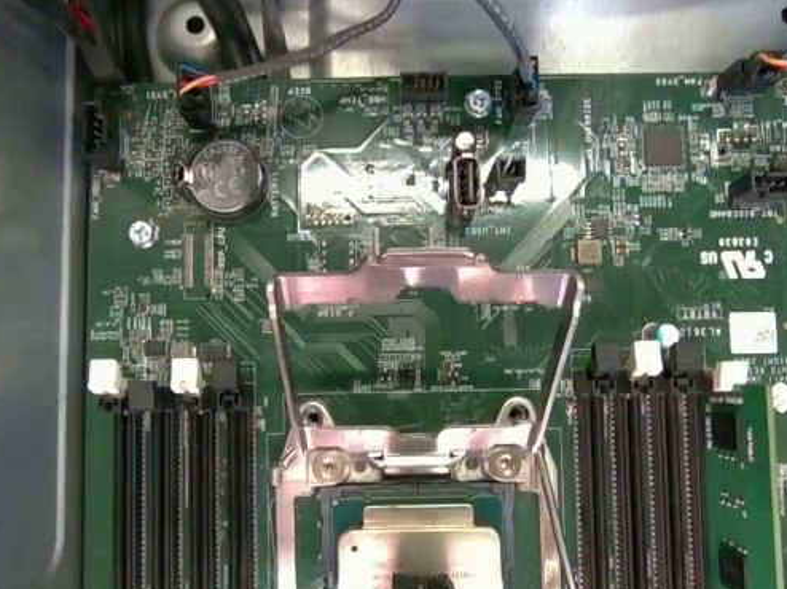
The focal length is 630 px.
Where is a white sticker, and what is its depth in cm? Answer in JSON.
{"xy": [752, 331], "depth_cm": 17.4}
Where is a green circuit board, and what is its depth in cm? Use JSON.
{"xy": [626, 204], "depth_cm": 17.6}
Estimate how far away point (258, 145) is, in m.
0.178
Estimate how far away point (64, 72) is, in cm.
17.0
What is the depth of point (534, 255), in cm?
17.5
